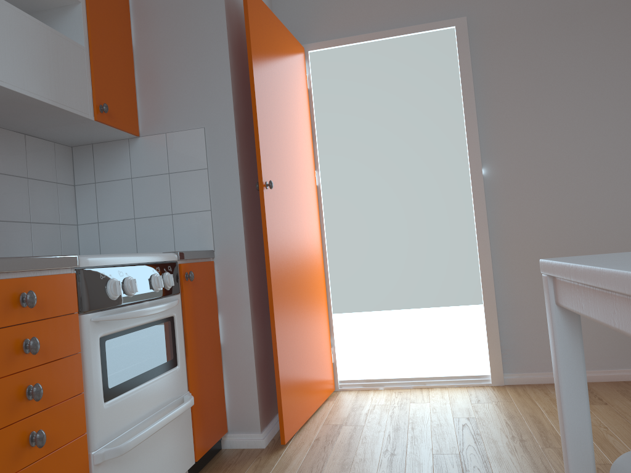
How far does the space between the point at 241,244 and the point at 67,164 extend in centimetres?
92

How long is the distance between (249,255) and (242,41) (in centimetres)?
105

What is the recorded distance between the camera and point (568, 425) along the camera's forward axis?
0.84 metres

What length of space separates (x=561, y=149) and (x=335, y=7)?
1.53 meters

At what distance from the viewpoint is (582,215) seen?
2936 mm

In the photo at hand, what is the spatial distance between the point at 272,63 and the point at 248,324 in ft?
4.11

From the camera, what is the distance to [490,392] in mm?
2862

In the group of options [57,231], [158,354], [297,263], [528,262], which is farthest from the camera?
[528,262]

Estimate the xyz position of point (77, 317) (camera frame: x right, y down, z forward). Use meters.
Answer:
(-0.58, 0.23, 1.43)

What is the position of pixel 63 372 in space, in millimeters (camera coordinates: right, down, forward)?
(-585, 353, 1359)

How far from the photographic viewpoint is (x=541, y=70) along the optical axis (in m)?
3.00

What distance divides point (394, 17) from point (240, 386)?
7.32ft

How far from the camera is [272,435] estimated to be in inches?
96.5

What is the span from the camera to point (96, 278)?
5.00ft

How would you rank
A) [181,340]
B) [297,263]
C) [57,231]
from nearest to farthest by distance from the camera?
[181,340], [57,231], [297,263]

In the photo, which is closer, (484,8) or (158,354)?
(158,354)

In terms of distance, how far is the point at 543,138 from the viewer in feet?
9.80

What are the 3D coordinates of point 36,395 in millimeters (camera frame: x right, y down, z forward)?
(-587, 368, 1221)

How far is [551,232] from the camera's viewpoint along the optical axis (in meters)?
2.97

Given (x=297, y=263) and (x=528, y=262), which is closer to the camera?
(x=297, y=263)

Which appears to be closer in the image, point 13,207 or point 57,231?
point 13,207

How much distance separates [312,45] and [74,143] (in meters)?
1.50

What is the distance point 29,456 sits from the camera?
1219 millimetres
